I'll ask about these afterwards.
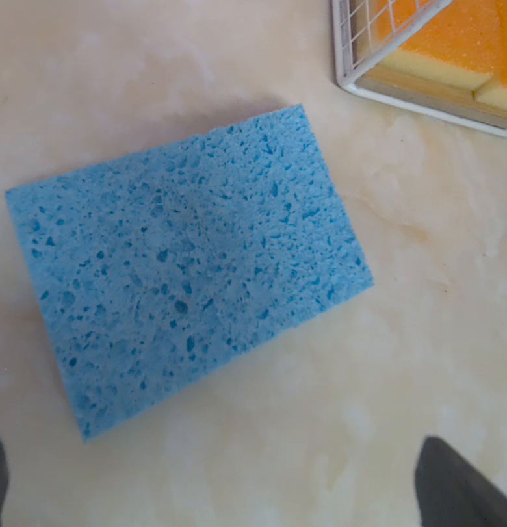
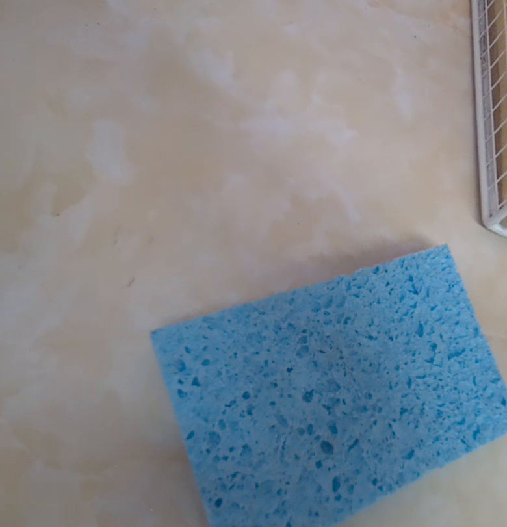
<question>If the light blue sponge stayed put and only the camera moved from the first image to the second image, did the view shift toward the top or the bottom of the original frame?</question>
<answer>The top</answer>
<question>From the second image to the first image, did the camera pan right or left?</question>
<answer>Right</answer>
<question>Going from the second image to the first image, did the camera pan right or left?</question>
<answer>Right</answer>
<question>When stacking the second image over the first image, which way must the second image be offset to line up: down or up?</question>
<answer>Up</answer>
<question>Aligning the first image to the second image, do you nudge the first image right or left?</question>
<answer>Right</answer>
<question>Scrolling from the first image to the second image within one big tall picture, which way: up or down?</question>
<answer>Up</answer>
